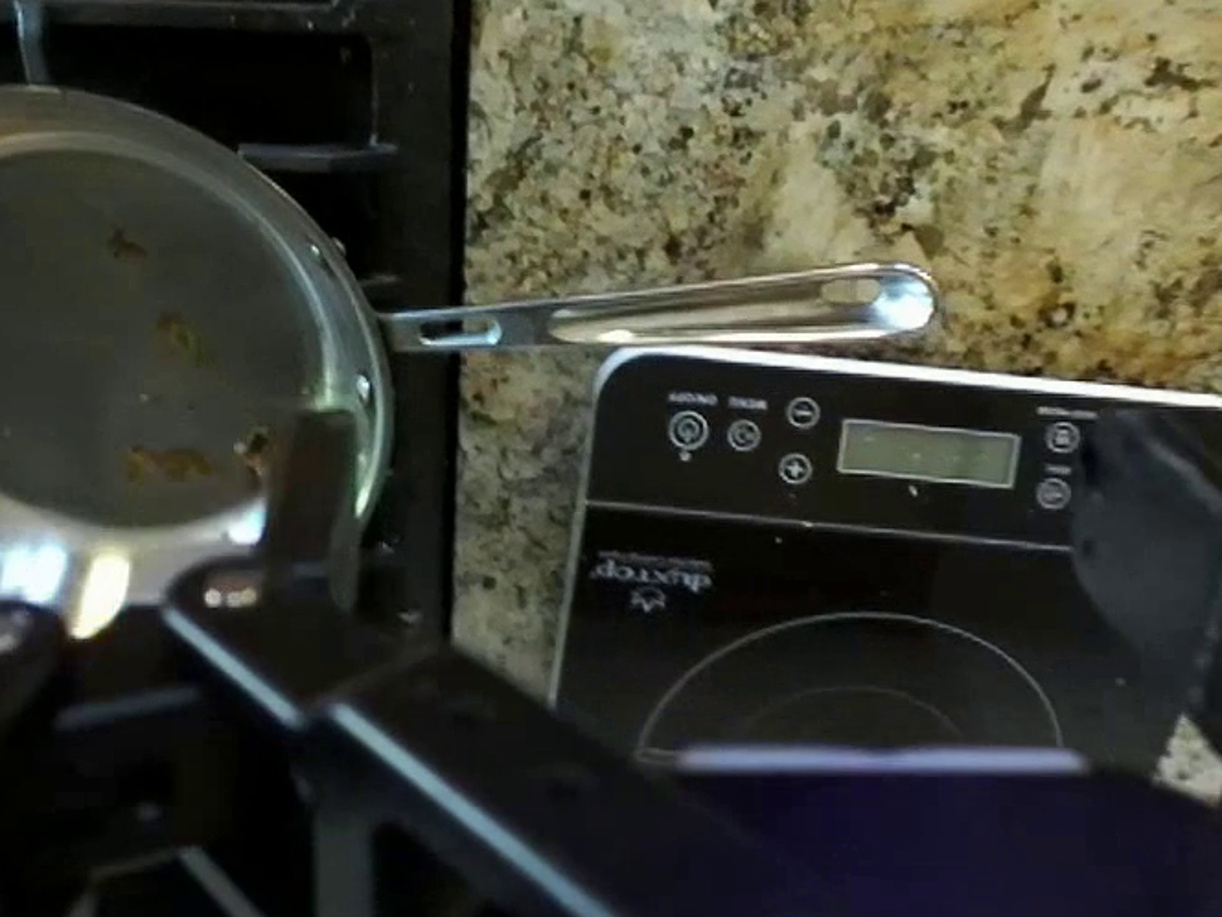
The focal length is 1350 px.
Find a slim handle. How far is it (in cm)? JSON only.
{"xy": [864, 301], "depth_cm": 47.1}
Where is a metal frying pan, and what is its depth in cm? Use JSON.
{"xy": [54, 301], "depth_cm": 58.1}
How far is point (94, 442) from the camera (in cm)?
61.6
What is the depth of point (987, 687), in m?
0.636
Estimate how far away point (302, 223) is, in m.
0.539
